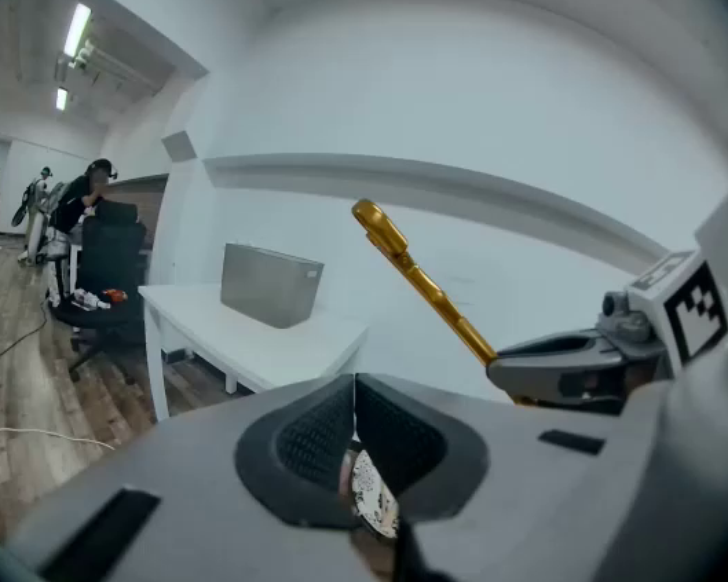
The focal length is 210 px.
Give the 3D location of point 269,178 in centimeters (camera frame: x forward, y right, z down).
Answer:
(102.3, -54.9, -65.1)

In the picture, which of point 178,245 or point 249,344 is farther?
point 178,245

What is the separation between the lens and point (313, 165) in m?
0.940

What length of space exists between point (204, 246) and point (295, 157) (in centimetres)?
93.2

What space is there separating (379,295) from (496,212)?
631 mm

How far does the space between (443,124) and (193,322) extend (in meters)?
1.128

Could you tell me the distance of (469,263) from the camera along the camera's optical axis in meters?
0.827

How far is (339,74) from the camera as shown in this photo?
0.720 meters

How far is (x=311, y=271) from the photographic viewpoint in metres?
0.710

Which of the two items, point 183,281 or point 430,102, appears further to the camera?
point 183,281

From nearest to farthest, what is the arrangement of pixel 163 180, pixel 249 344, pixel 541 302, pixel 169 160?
pixel 249 344
pixel 541 302
pixel 169 160
pixel 163 180

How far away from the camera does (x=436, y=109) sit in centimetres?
64.6

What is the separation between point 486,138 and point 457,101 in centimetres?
21.3

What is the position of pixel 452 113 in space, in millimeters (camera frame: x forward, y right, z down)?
(635, 373, -705)

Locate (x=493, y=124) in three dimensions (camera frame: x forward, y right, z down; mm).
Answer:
(602, 530, -641)

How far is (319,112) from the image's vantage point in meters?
0.764

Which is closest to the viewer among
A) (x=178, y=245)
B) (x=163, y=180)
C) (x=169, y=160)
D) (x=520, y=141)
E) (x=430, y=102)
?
(x=520, y=141)

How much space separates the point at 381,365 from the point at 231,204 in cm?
130.6

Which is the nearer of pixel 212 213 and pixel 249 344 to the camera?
pixel 249 344

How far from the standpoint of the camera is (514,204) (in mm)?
754

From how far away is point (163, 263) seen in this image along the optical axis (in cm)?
108.1

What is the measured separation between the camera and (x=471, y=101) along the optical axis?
606mm

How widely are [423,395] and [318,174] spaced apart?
1.107 m
